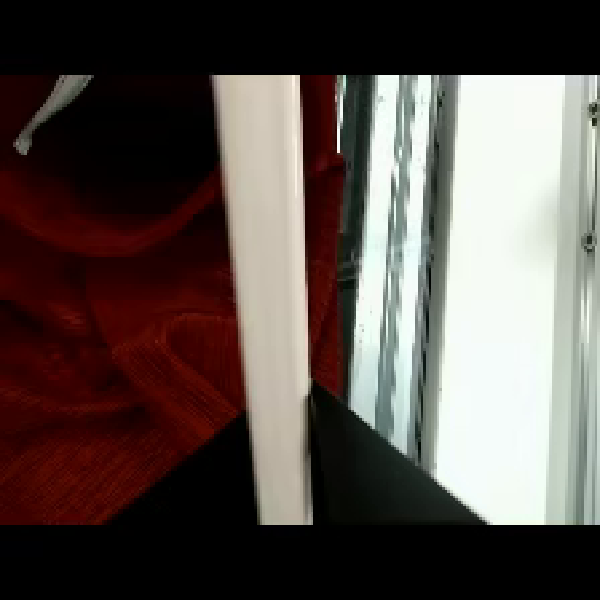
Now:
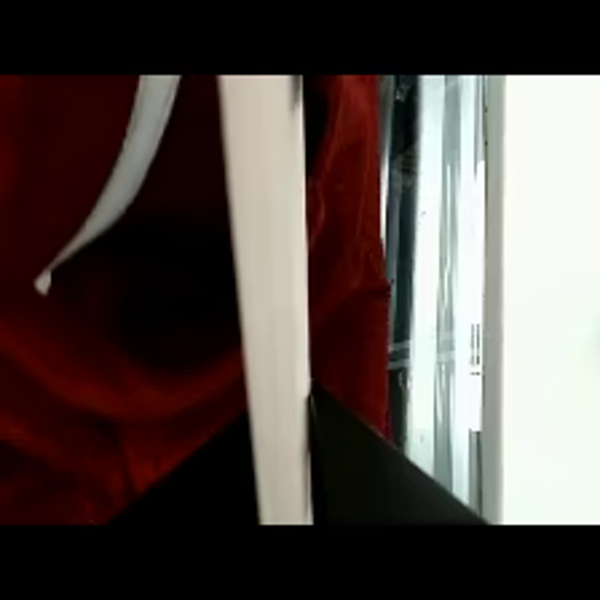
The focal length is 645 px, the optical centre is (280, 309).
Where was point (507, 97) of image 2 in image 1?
out of view
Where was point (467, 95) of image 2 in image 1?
out of view
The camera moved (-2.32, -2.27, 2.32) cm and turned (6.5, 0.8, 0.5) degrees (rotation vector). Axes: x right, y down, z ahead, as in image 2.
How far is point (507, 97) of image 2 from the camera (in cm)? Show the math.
In image 1: out of view, so can't triangulate
Depth: about 32.2 cm
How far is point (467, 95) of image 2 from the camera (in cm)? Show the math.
In image 1: out of view, so can't triangulate
Depth: about 31.9 cm
